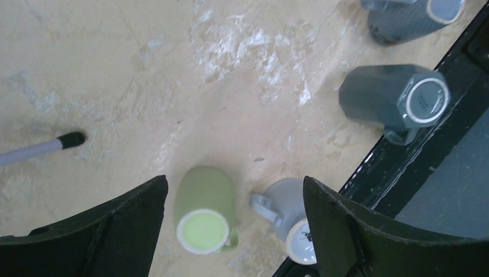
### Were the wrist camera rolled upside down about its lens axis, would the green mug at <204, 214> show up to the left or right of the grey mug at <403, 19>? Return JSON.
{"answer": "right"}

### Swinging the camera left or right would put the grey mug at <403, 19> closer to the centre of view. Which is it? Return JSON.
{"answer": "right"}

